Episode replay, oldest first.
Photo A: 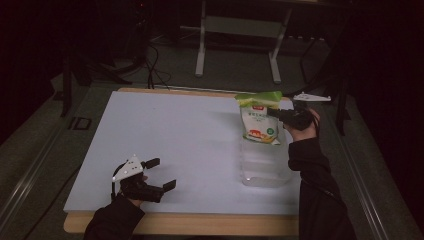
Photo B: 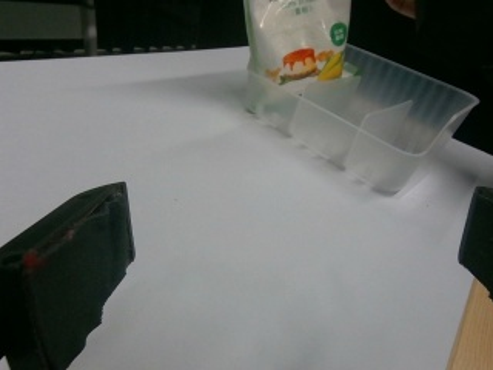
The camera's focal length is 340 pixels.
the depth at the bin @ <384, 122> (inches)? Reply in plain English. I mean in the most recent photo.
Around 13.8 in.
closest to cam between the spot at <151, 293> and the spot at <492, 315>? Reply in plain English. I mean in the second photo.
The spot at <151, 293>.
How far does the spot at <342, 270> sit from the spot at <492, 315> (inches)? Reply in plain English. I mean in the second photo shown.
Roughly 4.8 in.
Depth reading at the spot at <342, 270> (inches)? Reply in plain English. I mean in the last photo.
Close to 9.1 in.
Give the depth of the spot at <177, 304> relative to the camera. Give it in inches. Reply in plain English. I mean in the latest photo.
The spot at <177, 304> sits about 7.4 in away.
